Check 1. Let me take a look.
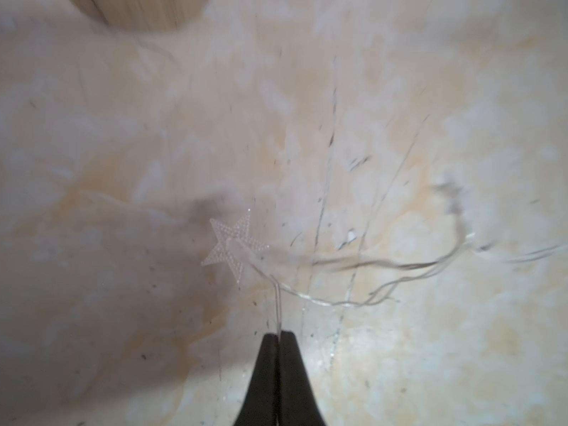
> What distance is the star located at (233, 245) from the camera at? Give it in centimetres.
13.7 cm
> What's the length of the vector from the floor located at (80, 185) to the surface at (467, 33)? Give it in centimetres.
28.1 cm
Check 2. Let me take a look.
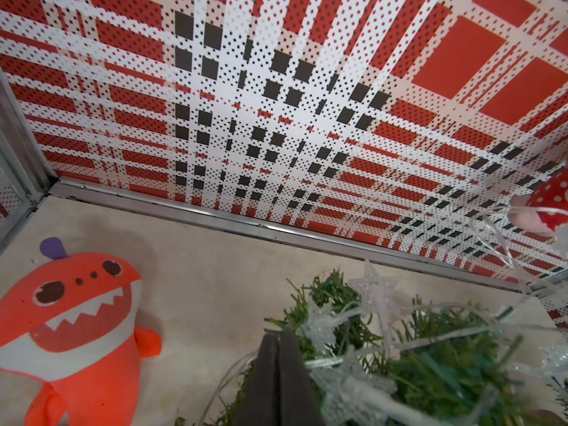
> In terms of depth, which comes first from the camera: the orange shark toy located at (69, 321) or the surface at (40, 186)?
the orange shark toy located at (69, 321)
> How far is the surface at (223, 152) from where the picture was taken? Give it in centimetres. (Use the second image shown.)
38.9 cm
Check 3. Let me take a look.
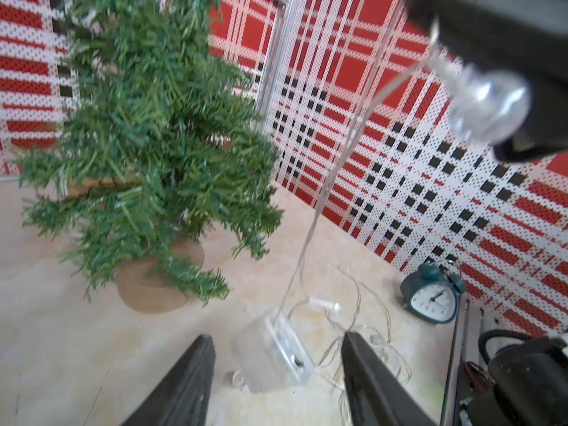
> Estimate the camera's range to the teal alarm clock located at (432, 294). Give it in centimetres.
45.4 cm
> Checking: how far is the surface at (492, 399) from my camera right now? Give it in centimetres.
29.0 cm
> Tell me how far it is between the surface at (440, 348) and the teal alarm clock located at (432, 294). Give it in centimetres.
8.3 cm
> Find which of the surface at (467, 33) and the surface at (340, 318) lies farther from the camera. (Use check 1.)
the surface at (467, 33)
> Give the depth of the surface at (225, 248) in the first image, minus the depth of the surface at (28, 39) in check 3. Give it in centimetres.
-24.5 cm
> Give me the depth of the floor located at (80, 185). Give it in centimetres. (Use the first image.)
12.5 cm
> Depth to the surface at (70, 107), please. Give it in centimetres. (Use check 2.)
31.8 cm
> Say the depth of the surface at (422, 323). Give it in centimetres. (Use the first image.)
15.6 cm
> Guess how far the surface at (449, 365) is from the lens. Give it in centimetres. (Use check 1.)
15.6 cm
